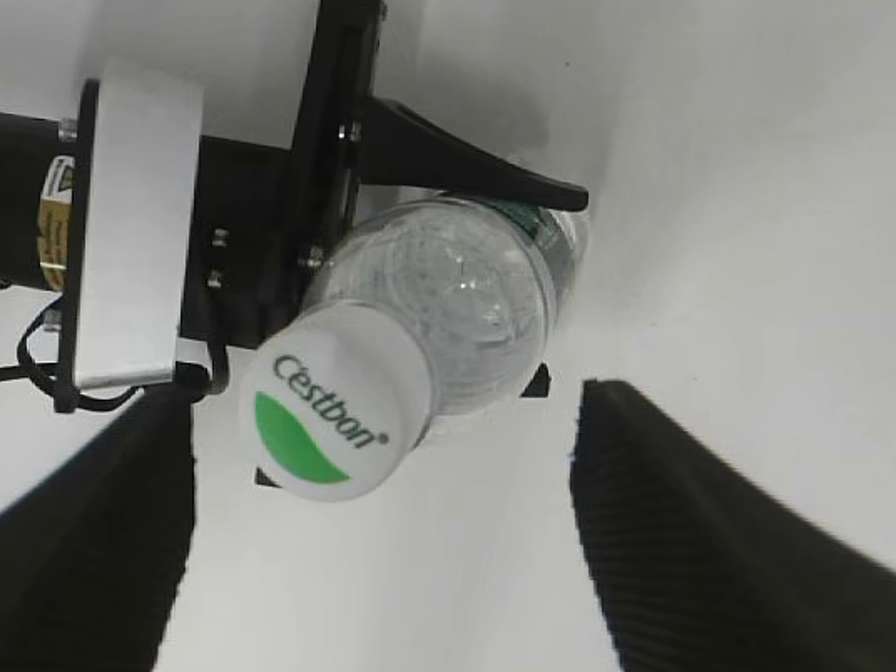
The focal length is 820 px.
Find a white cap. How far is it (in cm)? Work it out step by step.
Position in the image: (335, 390)
Edge pixels: (256, 458), (419, 347)
Span in pixels = √((419 − 256)² + (458 − 347)²) = 197 px
Real span ≈ 3.8 cm
Distance = focal length × real span ÷ span in pixels = 820 × 3.8 ÷ 197 = 15.8 cm
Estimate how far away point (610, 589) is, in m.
0.106
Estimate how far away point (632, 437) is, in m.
0.098
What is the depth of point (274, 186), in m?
0.261
